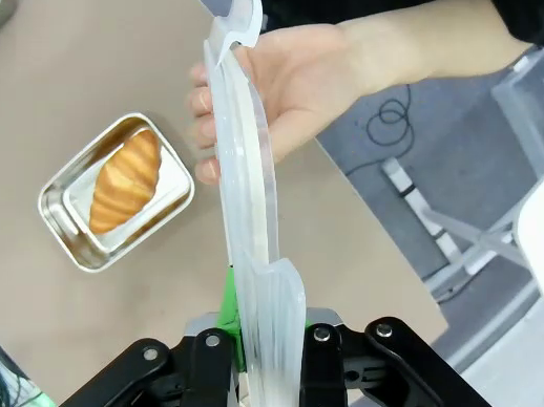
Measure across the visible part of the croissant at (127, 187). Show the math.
Actual span ≈ 7.2 cm
Edges: (103, 163), (145, 205)
Span in pixels = √((145 − 103)² + (205 − 163)²) = 59 px
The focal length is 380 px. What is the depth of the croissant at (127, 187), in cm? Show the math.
Depth = focal length × actual span ÷ span in pixels = 380 × 7.2 ÷ 59 = 46.4 cm
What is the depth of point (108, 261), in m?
0.46
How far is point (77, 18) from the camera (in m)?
0.43
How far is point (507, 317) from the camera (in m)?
1.51
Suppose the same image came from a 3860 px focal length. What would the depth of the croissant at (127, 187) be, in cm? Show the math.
Depth = focal length × actual span ÷ span in pixels = 3860 × 7.2 ÷ 59 = 471.1 cm
